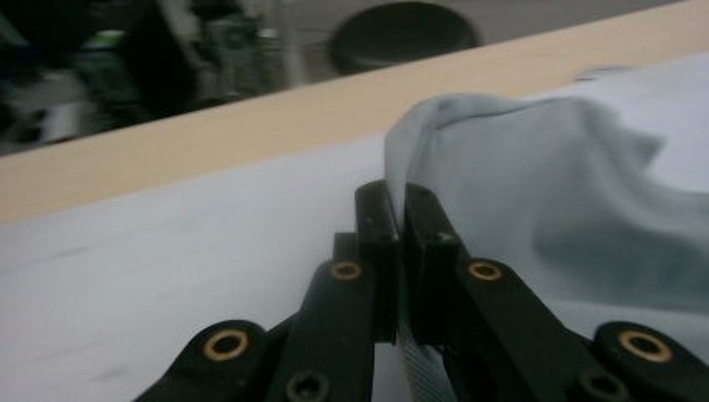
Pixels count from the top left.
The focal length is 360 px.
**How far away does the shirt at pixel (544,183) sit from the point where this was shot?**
The camera is 15.2 centimetres from the shirt at pixel (544,183).

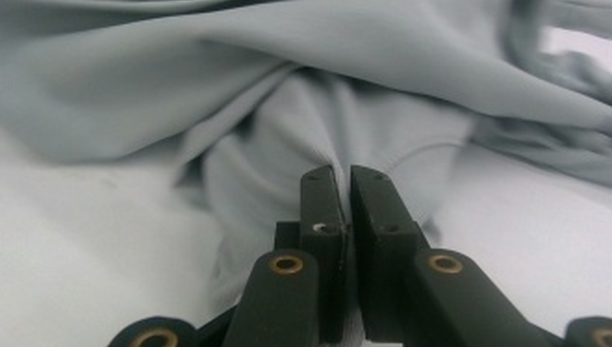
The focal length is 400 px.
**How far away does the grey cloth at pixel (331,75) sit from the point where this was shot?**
The camera is 16.0 centimetres from the grey cloth at pixel (331,75).

